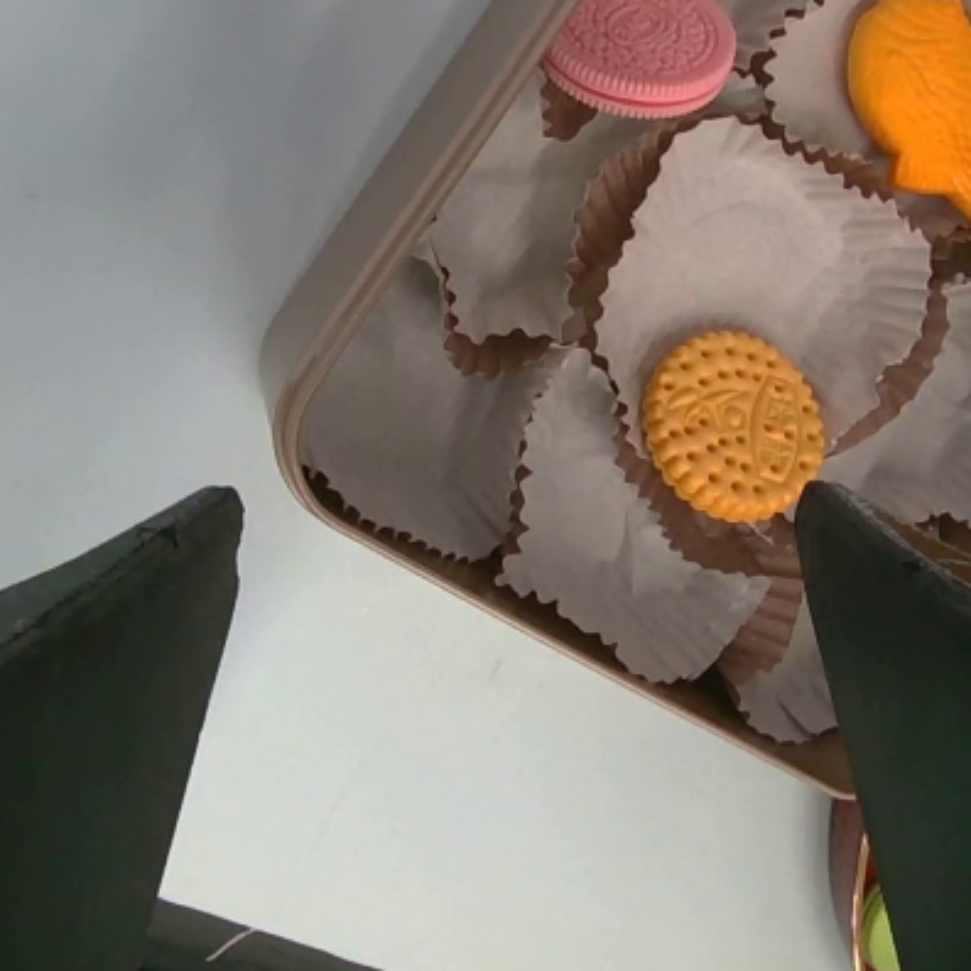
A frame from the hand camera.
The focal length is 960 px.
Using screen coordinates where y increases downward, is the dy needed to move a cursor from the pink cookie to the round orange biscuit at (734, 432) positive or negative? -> Positive.
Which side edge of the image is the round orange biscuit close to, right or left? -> Right.
